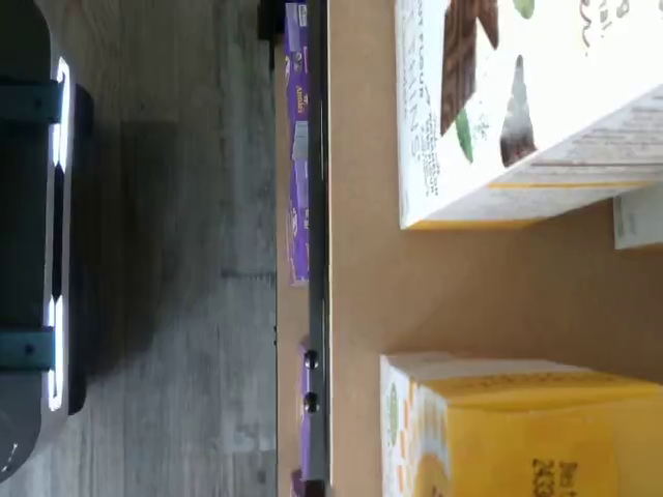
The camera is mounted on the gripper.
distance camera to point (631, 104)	10.2 cm.
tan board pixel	(363, 291)
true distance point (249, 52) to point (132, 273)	39.6 cm.
